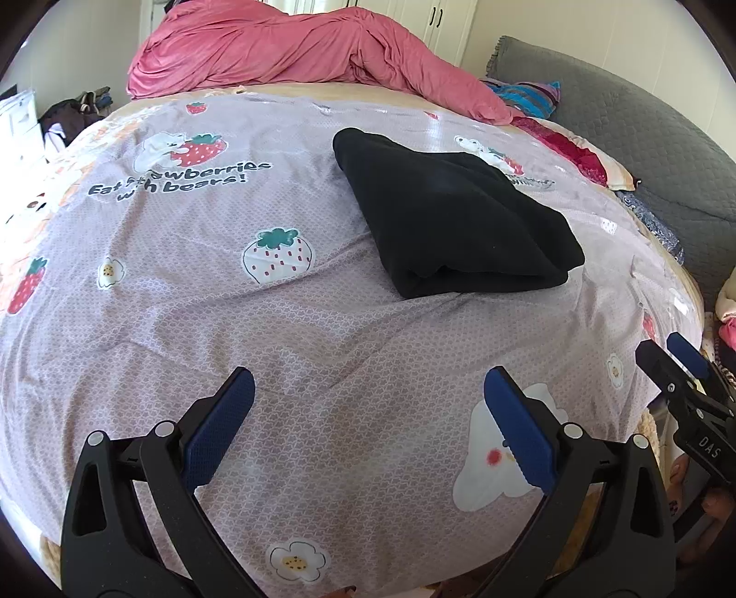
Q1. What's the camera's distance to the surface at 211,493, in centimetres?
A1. The camera sees the surface at 211,493 at a depth of 9.7 cm.

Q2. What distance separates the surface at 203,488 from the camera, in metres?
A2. The camera is separated from the surface at 203,488 by 0.097 m.

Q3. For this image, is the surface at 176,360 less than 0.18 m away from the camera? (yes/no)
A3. yes

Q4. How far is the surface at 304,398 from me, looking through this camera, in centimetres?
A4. From the viewpoint of this photo, the surface at 304,398 is 14.0 cm away.

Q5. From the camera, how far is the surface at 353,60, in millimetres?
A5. Measured from the camera, the surface at 353,60 is 901 mm away.

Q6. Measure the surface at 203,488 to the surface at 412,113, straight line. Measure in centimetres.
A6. As the crow flies, the surface at 203,488 to the surface at 412,113 is 77.3 cm.

